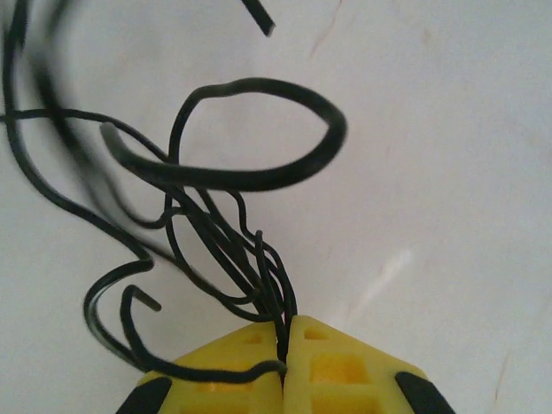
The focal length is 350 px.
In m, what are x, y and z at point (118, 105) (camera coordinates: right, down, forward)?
(-0.048, -0.031, 0.106)

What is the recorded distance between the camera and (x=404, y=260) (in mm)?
121

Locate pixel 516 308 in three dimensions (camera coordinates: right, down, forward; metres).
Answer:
(0.090, 0.038, 0.128)

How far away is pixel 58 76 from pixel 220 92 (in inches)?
1.89

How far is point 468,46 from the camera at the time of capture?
12.9cm

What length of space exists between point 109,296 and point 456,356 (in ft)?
0.391

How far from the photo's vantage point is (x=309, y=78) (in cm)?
11.7

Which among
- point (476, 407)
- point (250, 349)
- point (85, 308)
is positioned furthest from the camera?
point (476, 407)

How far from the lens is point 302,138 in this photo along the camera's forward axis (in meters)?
0.116

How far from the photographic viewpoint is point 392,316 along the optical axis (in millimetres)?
119

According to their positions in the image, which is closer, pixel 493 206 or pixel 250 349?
pixel 250 349

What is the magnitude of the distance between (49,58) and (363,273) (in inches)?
4.68

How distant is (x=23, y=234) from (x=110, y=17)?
0.070 meters

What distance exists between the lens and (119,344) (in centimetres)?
10.3

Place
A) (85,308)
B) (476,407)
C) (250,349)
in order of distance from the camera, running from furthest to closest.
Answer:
(476,407)
(85,308)
(250,349)

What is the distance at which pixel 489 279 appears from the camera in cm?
12.7

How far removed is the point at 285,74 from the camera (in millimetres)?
116

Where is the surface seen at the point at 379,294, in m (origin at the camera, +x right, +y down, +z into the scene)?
(0.035, 0.030, 0.119)

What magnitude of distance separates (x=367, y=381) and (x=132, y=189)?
0.083 meters

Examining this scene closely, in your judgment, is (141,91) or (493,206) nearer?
(141,91)

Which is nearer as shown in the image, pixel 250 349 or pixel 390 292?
pixel 250 349

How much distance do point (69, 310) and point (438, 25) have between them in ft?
0.514

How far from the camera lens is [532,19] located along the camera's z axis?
13.4cm
